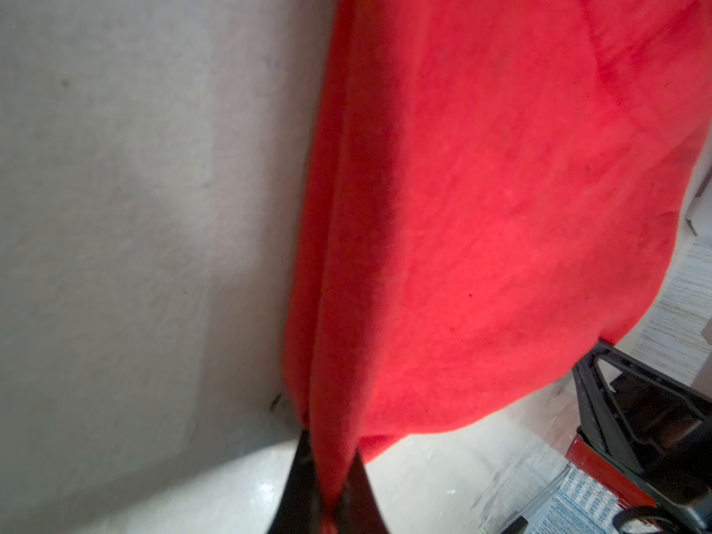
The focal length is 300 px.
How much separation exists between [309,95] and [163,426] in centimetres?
7.8

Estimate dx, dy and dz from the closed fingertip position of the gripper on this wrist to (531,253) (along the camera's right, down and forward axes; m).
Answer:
(0.070, -0.053, 0.014)

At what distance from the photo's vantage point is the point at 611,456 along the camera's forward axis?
0.237 m

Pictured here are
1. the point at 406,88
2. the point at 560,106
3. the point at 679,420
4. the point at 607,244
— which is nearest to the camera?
the point at 406,88

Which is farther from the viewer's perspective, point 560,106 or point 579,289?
point 579,289

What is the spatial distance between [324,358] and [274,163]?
0.148ft

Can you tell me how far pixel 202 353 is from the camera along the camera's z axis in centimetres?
6.8

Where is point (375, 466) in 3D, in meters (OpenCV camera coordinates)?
(0.008, 0.082, 0.136)

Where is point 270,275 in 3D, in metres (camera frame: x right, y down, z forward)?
(-0.021, 0.002, 0.071)

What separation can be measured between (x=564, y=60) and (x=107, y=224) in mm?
107

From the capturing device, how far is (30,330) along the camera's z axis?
0.046 metres

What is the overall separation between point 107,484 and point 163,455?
1.2 centimetres

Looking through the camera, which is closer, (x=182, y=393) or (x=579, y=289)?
(x=182, y=393)

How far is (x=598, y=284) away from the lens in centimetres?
17.9

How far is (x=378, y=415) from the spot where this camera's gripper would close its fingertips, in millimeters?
20

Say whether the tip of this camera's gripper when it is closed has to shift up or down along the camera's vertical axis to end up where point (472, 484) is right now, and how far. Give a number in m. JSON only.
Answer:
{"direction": "down", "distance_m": 0.109}

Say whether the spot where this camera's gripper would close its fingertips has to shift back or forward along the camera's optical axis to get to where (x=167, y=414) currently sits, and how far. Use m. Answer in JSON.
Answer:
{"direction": "back", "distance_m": 0.027}

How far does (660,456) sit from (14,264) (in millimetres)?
323

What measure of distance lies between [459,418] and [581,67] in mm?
118

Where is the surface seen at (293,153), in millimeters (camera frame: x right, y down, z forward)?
(-14, -22, 61)

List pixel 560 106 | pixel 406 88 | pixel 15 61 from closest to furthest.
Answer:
1. pixel 15 61
2. pixel 406 88
3. pixel 560 106

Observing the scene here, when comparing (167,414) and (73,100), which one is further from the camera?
(167,414)

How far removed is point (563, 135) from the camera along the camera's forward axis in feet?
0.296

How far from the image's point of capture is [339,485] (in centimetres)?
6.8

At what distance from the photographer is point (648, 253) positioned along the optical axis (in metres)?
0.207

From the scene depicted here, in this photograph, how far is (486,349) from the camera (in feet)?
0.393

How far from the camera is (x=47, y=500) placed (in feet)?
0.189
